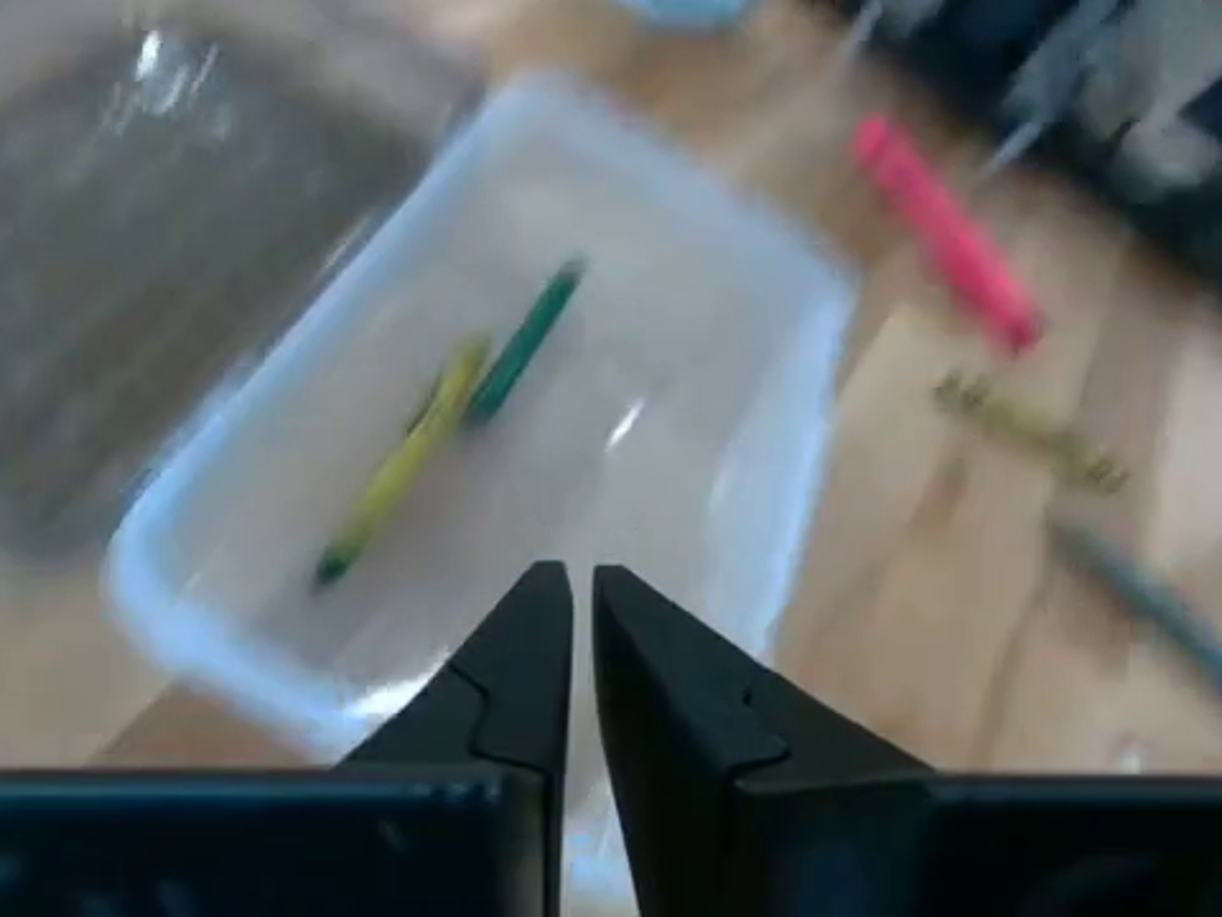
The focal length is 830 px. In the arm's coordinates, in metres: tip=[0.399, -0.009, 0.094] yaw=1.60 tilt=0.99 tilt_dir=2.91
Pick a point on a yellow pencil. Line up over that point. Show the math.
Yellow pencil: pixel (403, 459)
Spot straight below the gripper: (411, 774)
Offset right in the image ≈ -0.009 m
Offset up in the image ≈ 0.079 m
Image right, in the arm's axes = (cos(yaw), sin(yaw)) = (cos(1.60), sin(1.60)) = (-0.029, 1.000)
Image up, in the arm's axes = (-sin(yaw), cos(yaw)) = (-1.000, -0.029)
Move = offset right × image right + offset up × image up = -0.009 × (-0.029, 1.000) + 0.079 × (-1.000, -0.029) = (-0.079, -0.011) m
Goal = tip + move = (0.399, -0.009) + (-0.079, -0.011) = (0.320, -0.020) m
Length of the move = √((-0.079)² + (-0.011)²) = 0.080 m
Already lined up (within 0.02 m)? 0.080 ≥ 0.02, so no
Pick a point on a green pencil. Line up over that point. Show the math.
Green pencil: pixel (528, 342)
Spot straight below the gripper: (411, 774)
Offset right in the image ≈ 0.026 m
Offset up in the image ≈ 0.128 m
Image right, in the arm's axes = (cos(yaw), sin(yaw)) = (cos(1.60), sin(1.60)) = (-0.029, 1.000)
Image up, in the arm's axes = (-sin(yaw), cos(yaw)) = (-1.000, -0.029)
Move = offset right × image right + offset up × image up = 0.026 × (-0.029, 1.000) + 0.128 × (-1.000, -0.029) = (-0.129, 0.022) m
Goal = tip + move = (0.399, -0.009) + (-0.129, 0.022) = (0.270, 0.013) m
Length of the move = √((-0.129)² + 0.022²) = 0.131 m
Already lined up (within 0.02 m)? 0.131 ≥ 0.02, so no
